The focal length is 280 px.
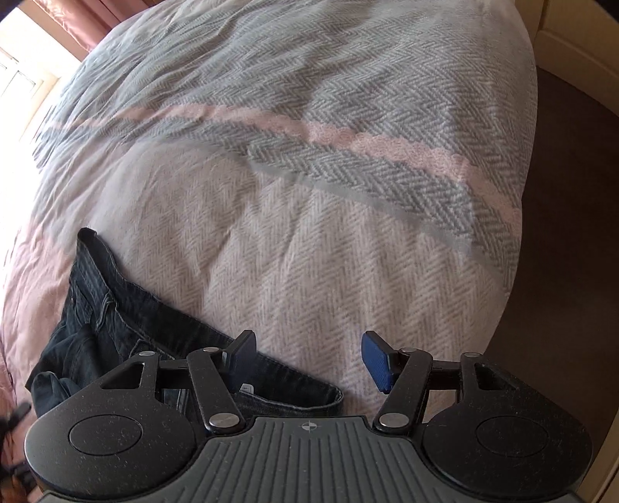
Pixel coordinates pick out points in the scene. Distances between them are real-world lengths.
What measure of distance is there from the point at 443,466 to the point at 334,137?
0.26 meters

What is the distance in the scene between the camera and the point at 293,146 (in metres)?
0.26

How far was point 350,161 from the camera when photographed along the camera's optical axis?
0.24 m

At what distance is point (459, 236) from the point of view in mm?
188

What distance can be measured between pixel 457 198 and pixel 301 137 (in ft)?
0.51

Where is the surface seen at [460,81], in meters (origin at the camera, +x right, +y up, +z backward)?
(0.143, 0.169, -0.196)

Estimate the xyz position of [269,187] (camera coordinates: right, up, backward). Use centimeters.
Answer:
(-3.3, 7.2, -25.9)

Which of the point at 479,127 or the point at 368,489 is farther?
the point at 479,127

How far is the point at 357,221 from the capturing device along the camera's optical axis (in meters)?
0.22

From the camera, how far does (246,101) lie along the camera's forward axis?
29.4cm

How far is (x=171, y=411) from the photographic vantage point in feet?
0.18

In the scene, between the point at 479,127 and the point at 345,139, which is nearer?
the point at 479,127

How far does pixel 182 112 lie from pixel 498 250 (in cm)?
40.4

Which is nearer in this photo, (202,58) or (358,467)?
(358,467)

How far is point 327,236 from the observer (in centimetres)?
22.4

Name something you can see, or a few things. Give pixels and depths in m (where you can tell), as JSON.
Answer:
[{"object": "bright window", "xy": [19, 77]}, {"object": "dark floor", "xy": [569, 232]}, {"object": "herringbone blanket", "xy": [310, 232], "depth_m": 0.229}]

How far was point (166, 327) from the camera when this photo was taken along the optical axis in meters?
0.24

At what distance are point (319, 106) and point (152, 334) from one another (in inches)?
10.97
